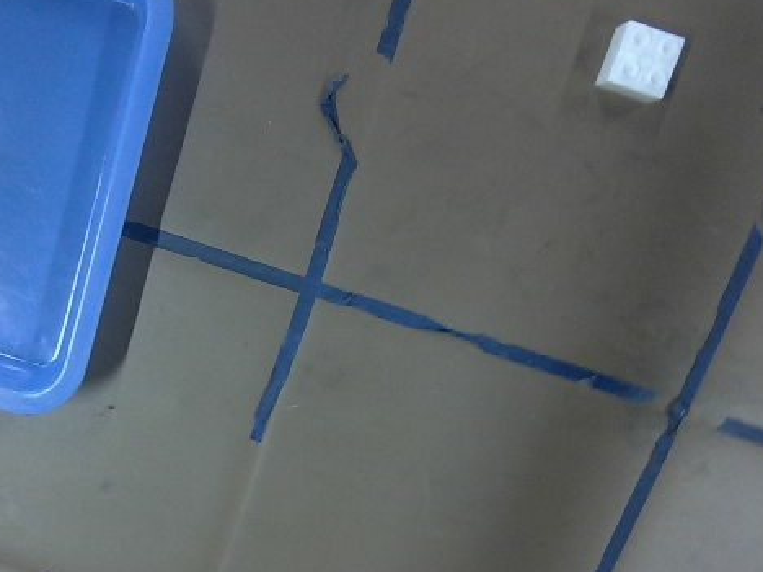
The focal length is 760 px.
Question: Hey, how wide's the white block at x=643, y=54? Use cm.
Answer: About 3.5 cm

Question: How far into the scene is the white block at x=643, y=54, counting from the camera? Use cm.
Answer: About 39.9 cm

